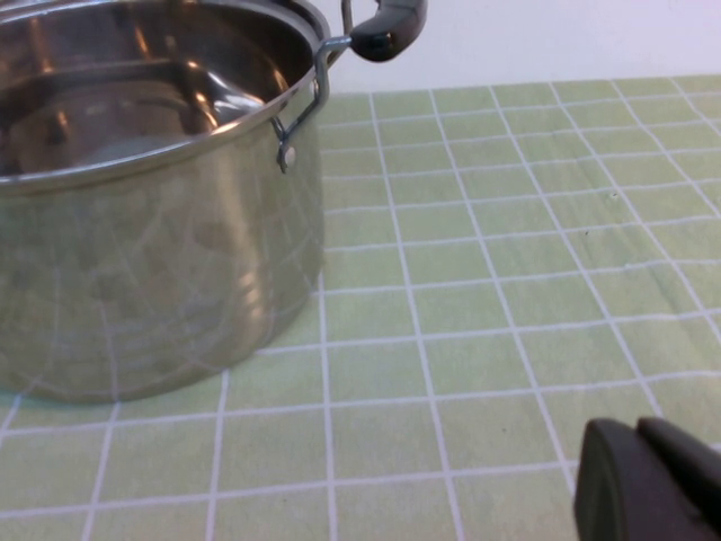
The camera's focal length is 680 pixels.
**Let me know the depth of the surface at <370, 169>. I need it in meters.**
approximately 0.480 meters

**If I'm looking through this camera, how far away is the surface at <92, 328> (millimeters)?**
approximately 295 millimeters

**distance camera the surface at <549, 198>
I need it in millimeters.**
approximately 453 millimeters

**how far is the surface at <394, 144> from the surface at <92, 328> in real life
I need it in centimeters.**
approximately 28.0 centimeters

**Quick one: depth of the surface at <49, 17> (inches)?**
approximately 15.4 inches

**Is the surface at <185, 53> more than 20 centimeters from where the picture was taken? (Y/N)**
Y

